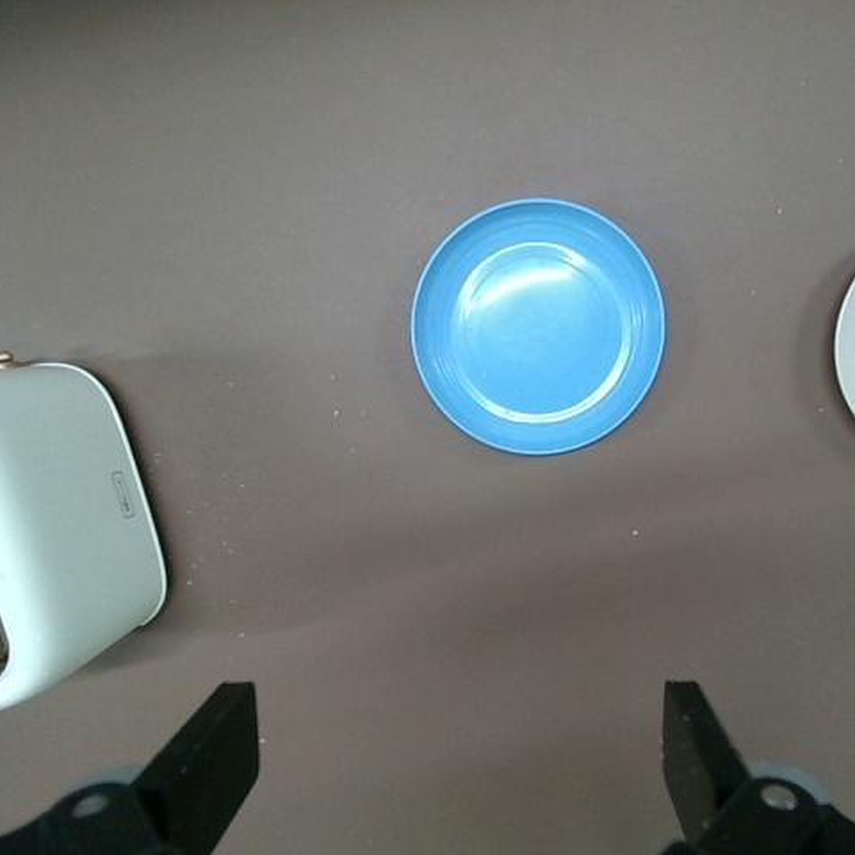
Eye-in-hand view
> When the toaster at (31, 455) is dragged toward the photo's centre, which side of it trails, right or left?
left
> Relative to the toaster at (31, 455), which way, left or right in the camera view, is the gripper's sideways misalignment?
right
